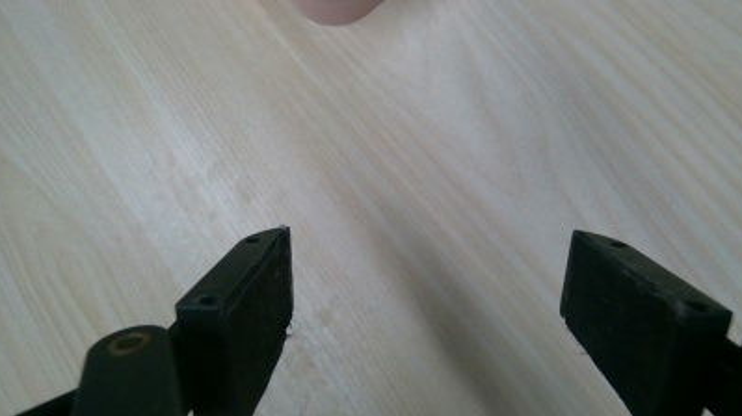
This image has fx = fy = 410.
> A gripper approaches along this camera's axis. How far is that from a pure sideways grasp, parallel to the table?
81°
